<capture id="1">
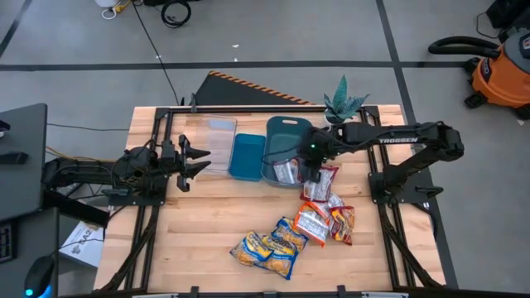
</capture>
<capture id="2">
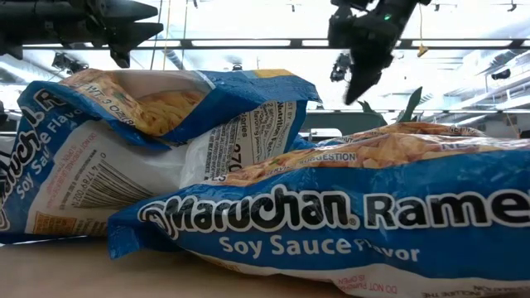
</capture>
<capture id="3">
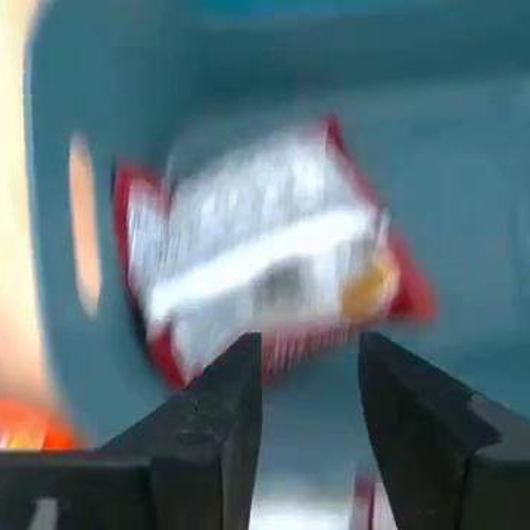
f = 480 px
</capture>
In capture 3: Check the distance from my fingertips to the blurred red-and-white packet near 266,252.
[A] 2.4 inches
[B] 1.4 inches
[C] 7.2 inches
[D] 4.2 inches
D
